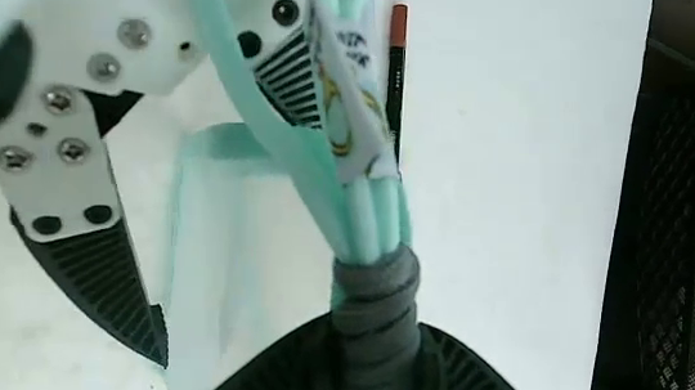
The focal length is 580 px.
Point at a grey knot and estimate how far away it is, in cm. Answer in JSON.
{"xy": [376, 319], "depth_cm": 11.8}
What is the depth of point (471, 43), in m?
0.296
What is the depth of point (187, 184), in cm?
26.1
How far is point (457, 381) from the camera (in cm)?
11.1
